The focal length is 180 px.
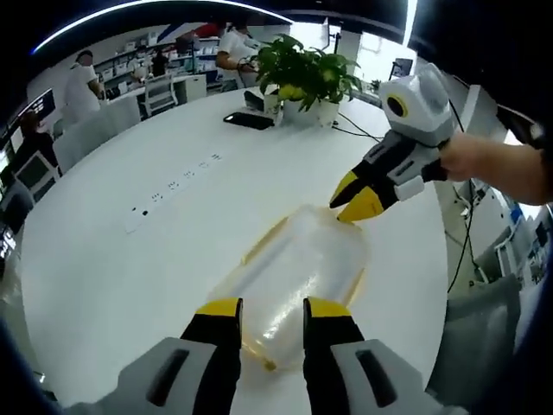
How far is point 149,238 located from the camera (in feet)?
0.811

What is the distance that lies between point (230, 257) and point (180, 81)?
3.242 meters

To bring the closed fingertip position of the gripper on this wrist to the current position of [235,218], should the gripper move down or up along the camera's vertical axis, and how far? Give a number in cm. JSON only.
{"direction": "up", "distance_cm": 4.5}

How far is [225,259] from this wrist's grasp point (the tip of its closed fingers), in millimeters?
134

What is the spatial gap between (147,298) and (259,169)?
1.065 ft

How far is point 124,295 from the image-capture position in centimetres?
17.9

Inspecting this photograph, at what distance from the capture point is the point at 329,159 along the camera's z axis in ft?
1.467

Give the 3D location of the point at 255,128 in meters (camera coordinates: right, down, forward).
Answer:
(-0.055, -0.274, 0.533)

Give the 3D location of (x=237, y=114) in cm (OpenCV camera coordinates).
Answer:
(-13.1, -36.8, 59.2)

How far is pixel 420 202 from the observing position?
1.252ft

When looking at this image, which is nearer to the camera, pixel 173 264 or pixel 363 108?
pixel 173 264

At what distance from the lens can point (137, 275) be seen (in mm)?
203

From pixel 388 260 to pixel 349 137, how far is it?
48.1cm

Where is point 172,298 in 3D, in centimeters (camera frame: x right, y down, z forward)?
(-13.1, 10.9, 19.4)

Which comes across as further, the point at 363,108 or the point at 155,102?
the point at 155,102

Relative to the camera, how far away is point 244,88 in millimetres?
1027

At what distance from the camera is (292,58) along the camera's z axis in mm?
392

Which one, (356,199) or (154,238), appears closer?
(356,199)

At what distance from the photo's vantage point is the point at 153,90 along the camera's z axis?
5.897ft

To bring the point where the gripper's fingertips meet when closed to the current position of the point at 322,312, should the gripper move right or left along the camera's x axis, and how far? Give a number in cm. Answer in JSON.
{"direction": "right", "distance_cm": 2.9}

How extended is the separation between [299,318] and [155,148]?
1.797 feet

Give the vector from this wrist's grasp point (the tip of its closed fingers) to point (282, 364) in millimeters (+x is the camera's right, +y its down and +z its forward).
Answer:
(13, 120, 33)

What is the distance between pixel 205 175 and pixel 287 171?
6.89 inches

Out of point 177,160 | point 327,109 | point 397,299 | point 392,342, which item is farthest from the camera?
point 327,109

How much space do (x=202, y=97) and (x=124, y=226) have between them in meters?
3.262

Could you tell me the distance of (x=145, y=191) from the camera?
0.314 meters

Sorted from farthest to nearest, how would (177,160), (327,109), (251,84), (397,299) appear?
(251,84)
(327,109)
(177,160)
(397,299)
